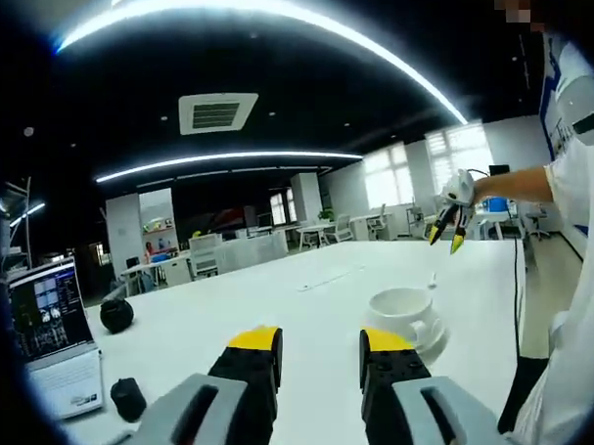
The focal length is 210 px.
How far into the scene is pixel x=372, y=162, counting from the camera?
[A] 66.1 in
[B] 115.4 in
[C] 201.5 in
[C]
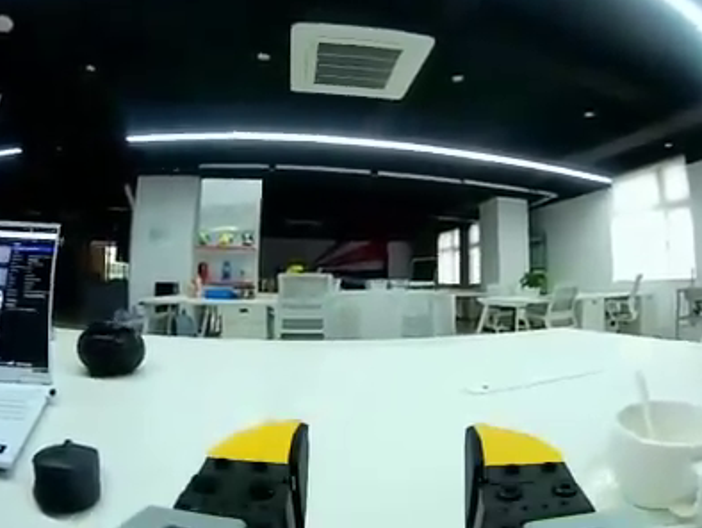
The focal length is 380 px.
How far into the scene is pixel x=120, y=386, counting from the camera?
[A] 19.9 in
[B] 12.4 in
[A]
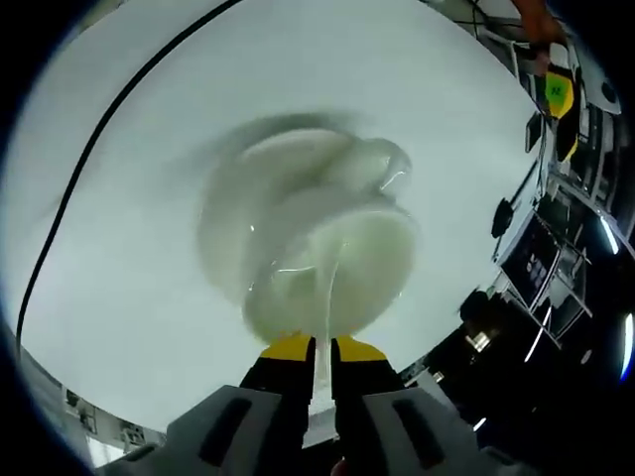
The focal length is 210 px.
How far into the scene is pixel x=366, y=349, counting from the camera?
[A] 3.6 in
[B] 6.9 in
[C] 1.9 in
[A]
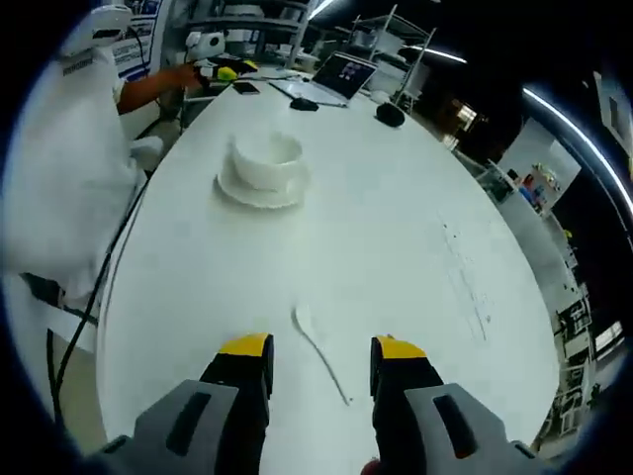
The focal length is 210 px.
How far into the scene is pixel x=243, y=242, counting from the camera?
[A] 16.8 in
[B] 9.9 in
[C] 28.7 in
[B]
